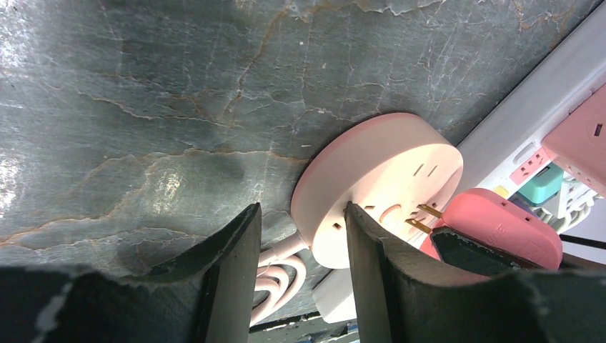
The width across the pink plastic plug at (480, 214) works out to 0.024m.
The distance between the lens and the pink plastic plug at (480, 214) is 0.162m.
